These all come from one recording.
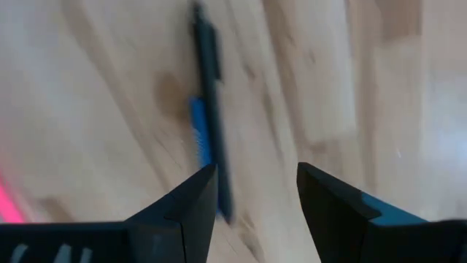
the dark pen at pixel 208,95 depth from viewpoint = 13.6 centimetres.
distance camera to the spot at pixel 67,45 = 12.4 centimetres.
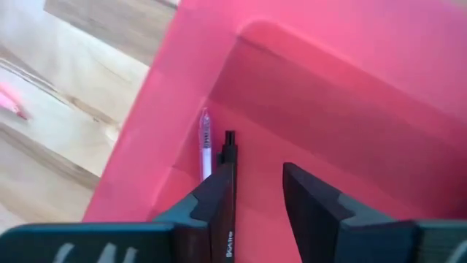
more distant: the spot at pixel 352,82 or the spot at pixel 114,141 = The spot at pixel 114,141.
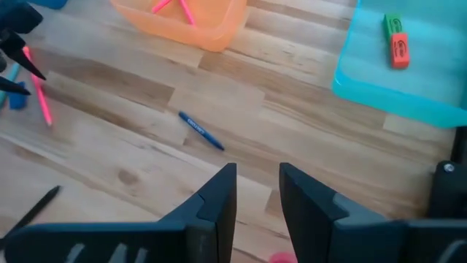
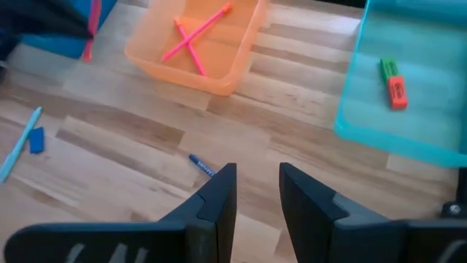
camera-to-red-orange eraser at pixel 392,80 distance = 36.3 centimetres.
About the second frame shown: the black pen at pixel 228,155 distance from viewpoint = 15.2 centimetres.
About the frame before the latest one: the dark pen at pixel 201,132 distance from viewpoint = 35.0 centimetres.
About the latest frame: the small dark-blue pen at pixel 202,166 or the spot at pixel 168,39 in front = The small dark-blue pen at pixel 202,166.
